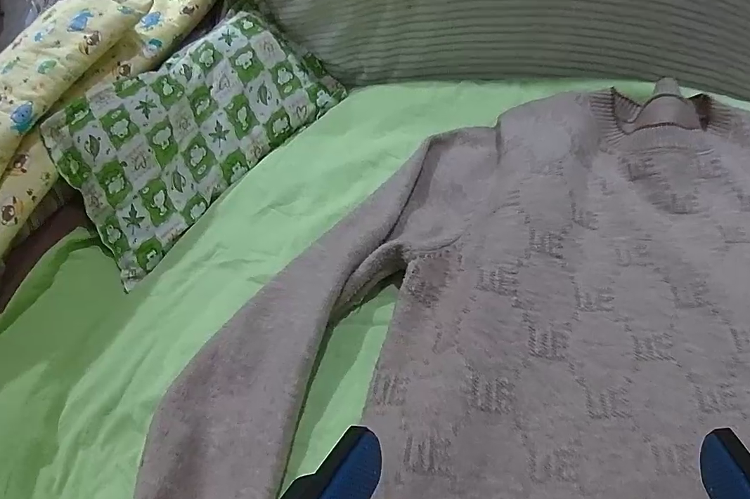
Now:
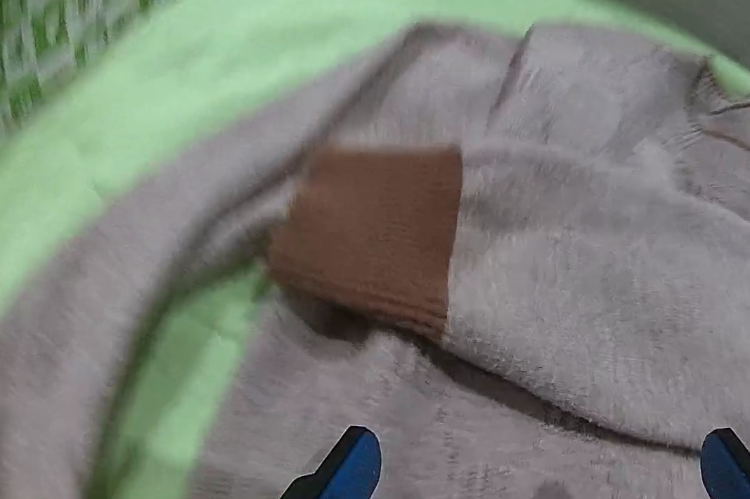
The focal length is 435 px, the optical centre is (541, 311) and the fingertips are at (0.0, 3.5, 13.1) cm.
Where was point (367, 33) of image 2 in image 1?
[402, 153]
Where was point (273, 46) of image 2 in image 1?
[345, 183]
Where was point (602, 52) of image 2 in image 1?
[545, 112]
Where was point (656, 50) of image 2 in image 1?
[578, 97]
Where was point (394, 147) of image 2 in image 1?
[445, 203]
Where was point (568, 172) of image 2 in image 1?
[551, 190]
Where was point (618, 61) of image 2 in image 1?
[557, 114]
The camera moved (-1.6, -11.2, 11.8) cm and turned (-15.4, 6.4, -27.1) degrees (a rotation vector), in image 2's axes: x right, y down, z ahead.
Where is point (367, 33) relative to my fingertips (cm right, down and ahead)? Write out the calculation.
Same point in image 1: (402, 153)
Lens distortion: too large to triangulate
Depth ≈ 18.0 cm
Right of the camera ≈ -9.1 cm
Down from the camera ≈ -14.6 cm
From the fingertips = (right, down, depth) - fingertips = (-9.1, -14.6, 18.0) - (0.0, 3.5, 13.1) = (-9.1, -18.1, 4.9) cm
Is that point where the fingertips would close? no
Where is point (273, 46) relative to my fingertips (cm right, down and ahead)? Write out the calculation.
Same point in image 1: (345, 183)
Lens distortion: too large to triangulate
Depth ≈ 16.1 cm
Right of the camera ≈ -13.9 cm
Down from the camera ≈ -13.7 cm
From the fingertips = (right, down, depth) - fingertips = (-13.9, -13.7, 16.1) - (0.0, 3.5, 13.1) = (-13.9, -17.2, 3.0) cm
Is that point where the fingertips would close? no
